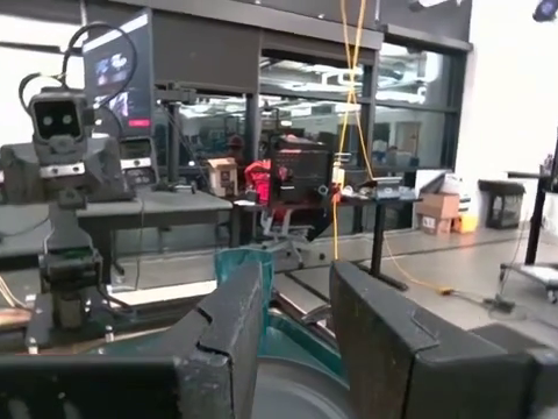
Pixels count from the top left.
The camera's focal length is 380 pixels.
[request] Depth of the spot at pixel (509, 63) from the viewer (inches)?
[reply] 170.9
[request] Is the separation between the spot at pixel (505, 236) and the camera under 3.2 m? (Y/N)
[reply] N
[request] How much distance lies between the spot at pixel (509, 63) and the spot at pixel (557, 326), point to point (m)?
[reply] 3.185
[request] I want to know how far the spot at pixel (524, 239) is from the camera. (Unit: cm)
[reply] 413.6
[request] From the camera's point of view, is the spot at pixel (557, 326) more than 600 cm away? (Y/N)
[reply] N
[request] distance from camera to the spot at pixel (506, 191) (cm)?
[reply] 459.7
